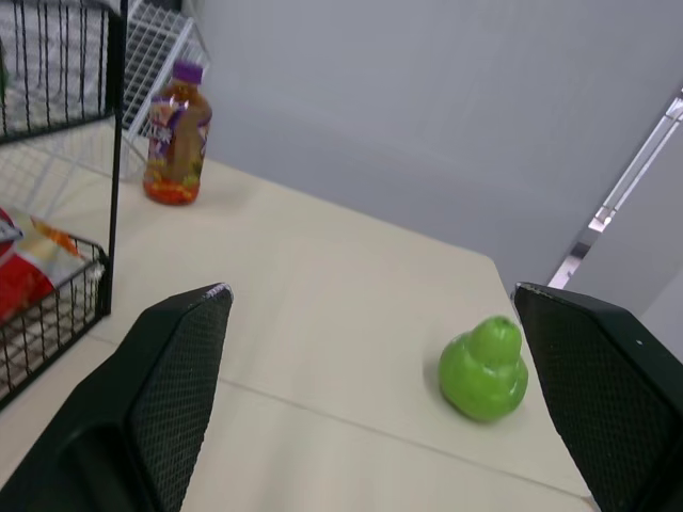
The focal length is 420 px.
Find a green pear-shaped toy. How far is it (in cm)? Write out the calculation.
Pixel: (485, 369)
Edge pixels: (463, 333), (511, 411)
Apparent size = √((511 - 463)² + (411 - 333)²) = 92 px
True size ≈ 6.7 cm
Depth = focal length · true size / apparent size = 420 · 6.7 / 92 = 30.6 cm
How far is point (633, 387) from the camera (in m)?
0.06
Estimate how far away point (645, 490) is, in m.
0.06
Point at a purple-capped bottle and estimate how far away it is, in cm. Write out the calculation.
Pixel: (175, 133)
Edge pixels: (165, 204), (189, 63)
Apparent size = √((189 - 165)² + (204 - 63)²) = 143 px
True size ≈ 15.1 cm
Depth = focal length · true size / apparent size = 420 · 15.1 / 143 = 44.3 cm
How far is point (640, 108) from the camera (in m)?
0.73
